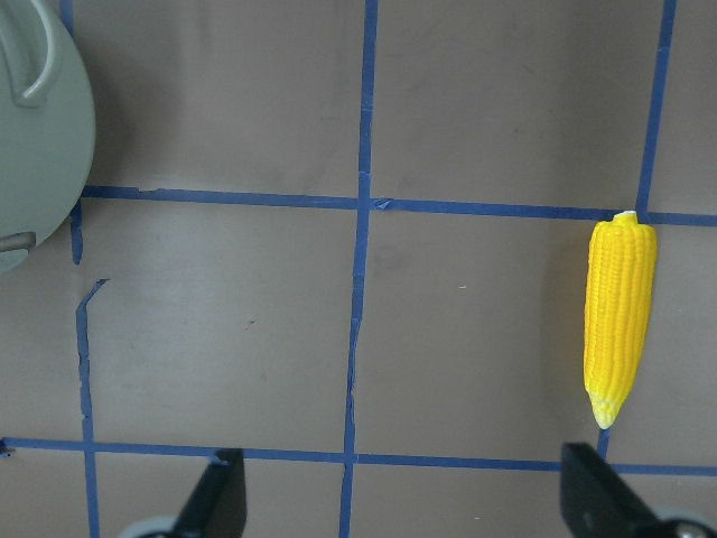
Input: Not the pixel distance, the real one: how far is point (240,297) from point (30,359)?
[1] 35.7 cm
[2] 63.1 cm
[3] 20.2 cm
Output: [3]
Input: How far is point (690,516) located from point (626,38)?
[1] 92.9 cm
[2] 10.7 cm
[3] 45.2 cm
[4] 22.0 cm
Output: [3]
Input: How far off is point (30,359) from whoever took this picture?
[1] 22.5 cm
[2] 46.9 cm
Output: [2]
Input: Farther one, point (616,58) or point (336,510)?
[1] point (336,510)
[2] point (616,58)
Output: [1]
Input: Which of point (690,516) and point (158,29) is at the greater distance from the camera?
[1] point (690,516)
[2] point (158,29)
Output: [1]
Input: Camera-to-point (626,38) range?
[1] 15.6 cm
[2] 25.4 cm
[3] 41.4 cm
Output: [3]
Input: 88 cm: is point (240,297) farther than that from the camera?
[1] Yes
[2] No
Output: [2]
